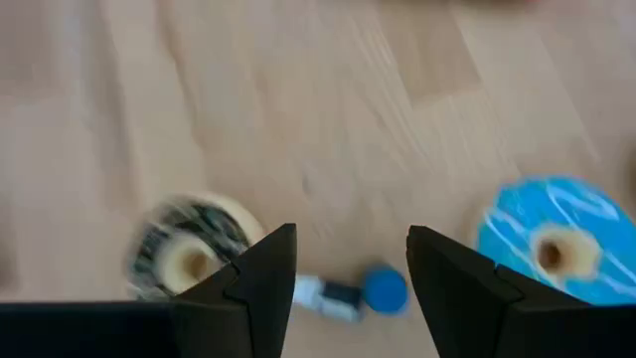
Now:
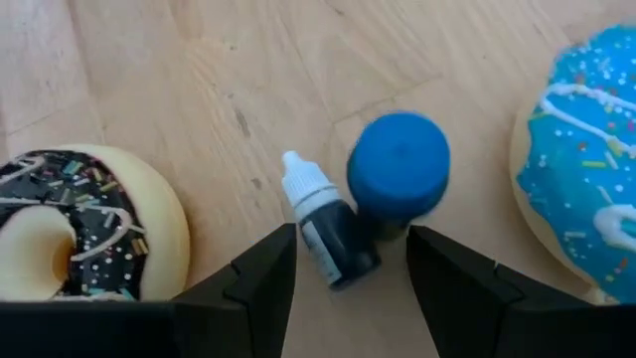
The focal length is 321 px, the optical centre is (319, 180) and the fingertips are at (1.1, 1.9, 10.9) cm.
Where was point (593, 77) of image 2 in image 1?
[514, 212]
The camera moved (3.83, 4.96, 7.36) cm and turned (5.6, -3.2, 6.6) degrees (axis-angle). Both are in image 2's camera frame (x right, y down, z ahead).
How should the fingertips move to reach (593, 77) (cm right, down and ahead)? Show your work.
In image 1: (514, 212)
Lens distortion: small
With the camera's turn undone = (514, 212) rotated by (-5.6, 3.2, -6.6) degrees = (546, 221)
Disparity in y = 221 − 77 = 144 px
Pixels from centre = 221 − 180 = 41 px
Depth = (focal length × move down − pixels from centre × move ahead) ÷ disparity = (321 × 4.96 − 41 × 7.36) ÷ 144 = (1592.16 − 301.76) ÷ 144 = 1290.4 ÷ 144 = 9.0 cm
Right of the camera ≈ 7.8 cm
Down from the camera ≈ -2.9 cm
From the fingertips = (right, down, depth) − fingertips = (7.8, -2.9, 9.0) − (1.1, 1.9, 10.9) = (6.7, -4.8, -1.9) cm
Between the fingers? no
